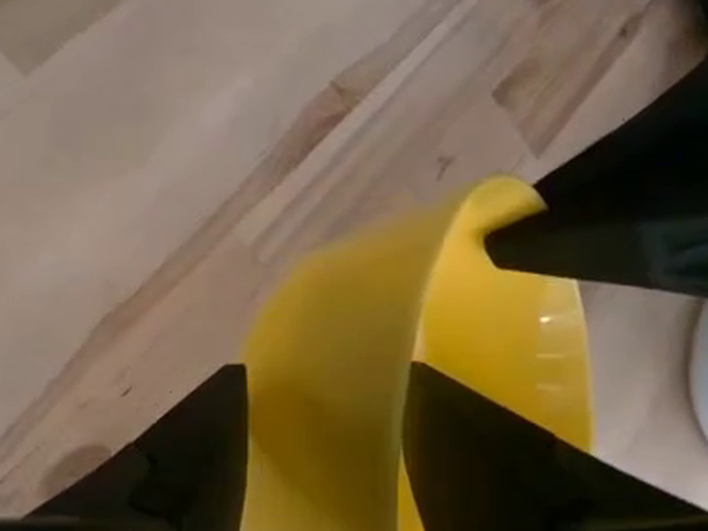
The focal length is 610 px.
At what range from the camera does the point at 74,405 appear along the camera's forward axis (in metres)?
0.210

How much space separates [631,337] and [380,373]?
30.8 centimetres

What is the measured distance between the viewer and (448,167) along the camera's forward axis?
0.308 m

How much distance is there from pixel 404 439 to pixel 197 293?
156 millimetres

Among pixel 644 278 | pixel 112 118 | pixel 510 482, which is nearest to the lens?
pixel 510 482

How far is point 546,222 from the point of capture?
0.154 metres

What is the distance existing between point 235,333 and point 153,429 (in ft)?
0.561

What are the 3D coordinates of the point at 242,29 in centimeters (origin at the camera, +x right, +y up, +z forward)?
(-4.8, 10.0, 25.7)

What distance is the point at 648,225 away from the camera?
5.66 inches

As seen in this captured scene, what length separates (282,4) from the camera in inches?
10.56

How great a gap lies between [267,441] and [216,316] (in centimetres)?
14.1

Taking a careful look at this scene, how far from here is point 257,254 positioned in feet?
0.828

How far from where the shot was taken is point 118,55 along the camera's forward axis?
0.750ft

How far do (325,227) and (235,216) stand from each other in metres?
0.042

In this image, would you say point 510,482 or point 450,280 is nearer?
point 510,482

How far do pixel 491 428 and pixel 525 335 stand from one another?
0.354ft

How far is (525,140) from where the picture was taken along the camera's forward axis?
33.6 centimetres

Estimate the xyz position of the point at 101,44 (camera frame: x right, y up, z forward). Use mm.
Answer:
(-97, 85, 226)

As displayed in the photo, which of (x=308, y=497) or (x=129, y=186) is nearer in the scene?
(x=308, y=497)

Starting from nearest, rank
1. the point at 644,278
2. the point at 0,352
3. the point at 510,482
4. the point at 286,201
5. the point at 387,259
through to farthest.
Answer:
the point at 510,482 → the point at 387,259 → the point at 644,278 → the point at 0,352 → the point at 286,201

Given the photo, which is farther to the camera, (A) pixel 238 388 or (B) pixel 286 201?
(B) pixel 286 201

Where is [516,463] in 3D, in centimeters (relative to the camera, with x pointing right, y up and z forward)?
(1.8, -2.2, 7.0)

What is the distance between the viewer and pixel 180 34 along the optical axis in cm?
24.3
